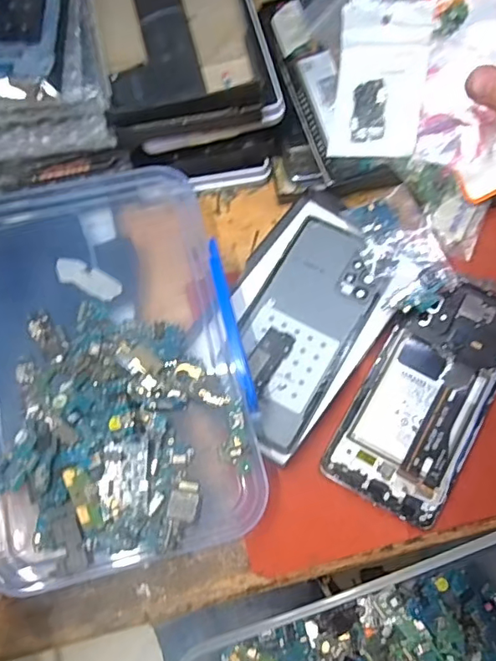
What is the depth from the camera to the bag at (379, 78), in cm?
35.6
